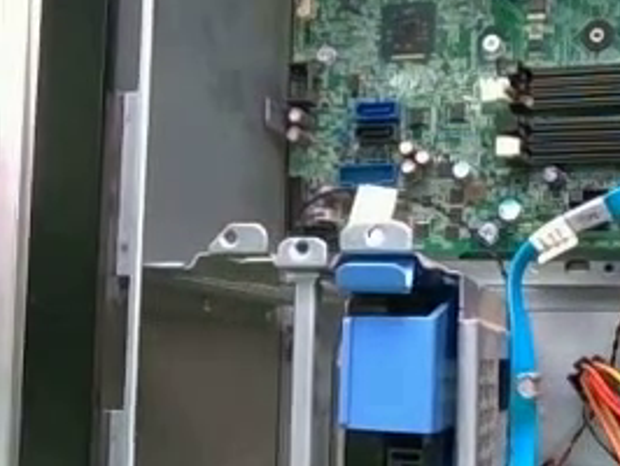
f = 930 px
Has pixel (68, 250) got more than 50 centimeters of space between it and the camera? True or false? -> false
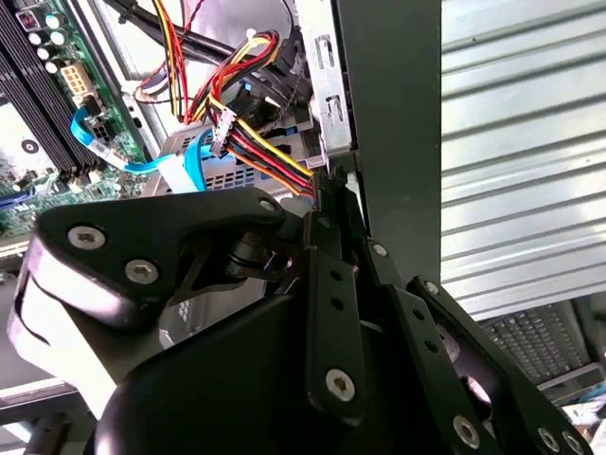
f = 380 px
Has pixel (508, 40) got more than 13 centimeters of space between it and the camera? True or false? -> true
